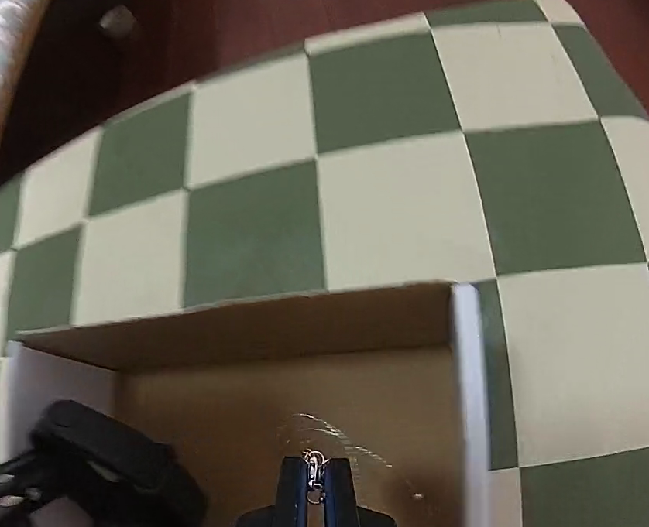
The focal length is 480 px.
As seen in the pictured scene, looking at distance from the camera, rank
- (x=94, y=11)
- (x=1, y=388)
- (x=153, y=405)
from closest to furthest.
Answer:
(x=153, y=405)
(x=1, y=388)
(x=94, y=11)

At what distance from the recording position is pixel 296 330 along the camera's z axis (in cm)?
17.0

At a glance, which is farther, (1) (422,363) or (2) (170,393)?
(2) (170,393)

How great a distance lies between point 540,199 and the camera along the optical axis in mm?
205

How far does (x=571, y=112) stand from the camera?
217mm

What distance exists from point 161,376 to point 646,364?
224mm

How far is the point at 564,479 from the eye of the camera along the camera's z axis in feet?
0.52

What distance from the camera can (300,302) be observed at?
145 mm

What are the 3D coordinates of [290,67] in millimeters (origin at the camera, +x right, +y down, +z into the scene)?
(-19, -120, 274)

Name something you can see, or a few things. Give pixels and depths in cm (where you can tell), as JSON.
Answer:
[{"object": "box", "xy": [241, 326], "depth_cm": 16.4}, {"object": "thin silver necklace", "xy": [357, 444]}]

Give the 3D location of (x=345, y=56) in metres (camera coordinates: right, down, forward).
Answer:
(0.013, -0.124, 0.266)

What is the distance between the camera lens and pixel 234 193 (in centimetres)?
24.9

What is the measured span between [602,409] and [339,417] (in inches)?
4.39

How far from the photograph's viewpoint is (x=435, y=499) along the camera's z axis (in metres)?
0.17

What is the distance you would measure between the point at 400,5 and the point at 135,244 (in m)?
0.87

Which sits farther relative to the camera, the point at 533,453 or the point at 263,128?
the point at 263,128

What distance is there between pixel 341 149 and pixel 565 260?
0.12m

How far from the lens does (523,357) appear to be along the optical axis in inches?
7.16
